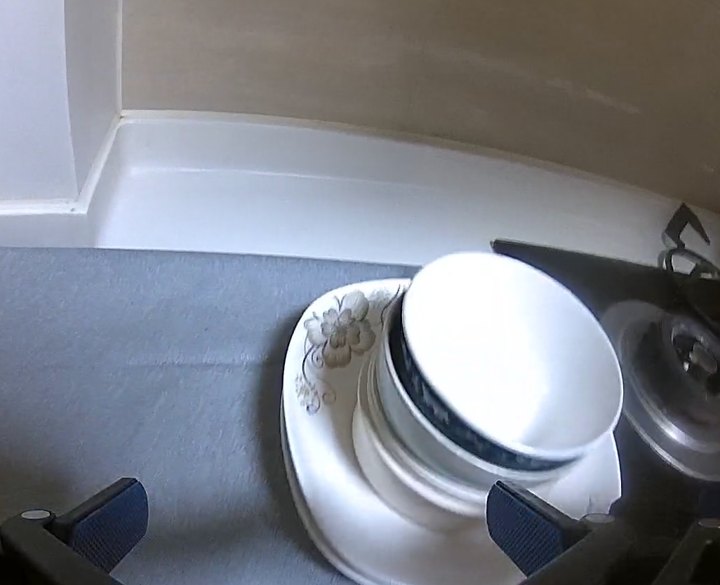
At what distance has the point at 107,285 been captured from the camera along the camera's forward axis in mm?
335

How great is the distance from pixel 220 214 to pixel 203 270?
0.269 feet

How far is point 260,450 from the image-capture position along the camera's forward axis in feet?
0.94

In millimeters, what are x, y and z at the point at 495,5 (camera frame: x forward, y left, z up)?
(432, -131, 275)

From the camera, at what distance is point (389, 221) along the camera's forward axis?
0.48m

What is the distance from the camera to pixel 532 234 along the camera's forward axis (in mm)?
534

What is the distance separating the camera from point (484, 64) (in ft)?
1.56

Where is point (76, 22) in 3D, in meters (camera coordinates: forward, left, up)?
(0.269, 0.177, 0.182)

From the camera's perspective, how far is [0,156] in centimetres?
29.7

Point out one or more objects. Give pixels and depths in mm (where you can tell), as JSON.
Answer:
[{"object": "top bowl", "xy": [511, 351]}, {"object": "grey mat", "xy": [54, 367], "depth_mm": 281}, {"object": "white square plate", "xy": [328, 421], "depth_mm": 274}]

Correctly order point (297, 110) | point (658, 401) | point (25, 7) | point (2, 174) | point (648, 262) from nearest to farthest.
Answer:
point (25, 7) < point (2, 174) < point (658, 401) < point (297, 110) < point (648, 262)

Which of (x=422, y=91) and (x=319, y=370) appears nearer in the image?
(x=319, y=370)

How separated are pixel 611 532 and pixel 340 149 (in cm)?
45.5

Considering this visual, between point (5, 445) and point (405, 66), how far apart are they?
17.71 inches

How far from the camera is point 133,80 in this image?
41.7 centimetres

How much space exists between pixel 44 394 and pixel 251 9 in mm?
348

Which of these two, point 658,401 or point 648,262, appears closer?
point 658,401

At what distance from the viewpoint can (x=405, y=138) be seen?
51.0cm
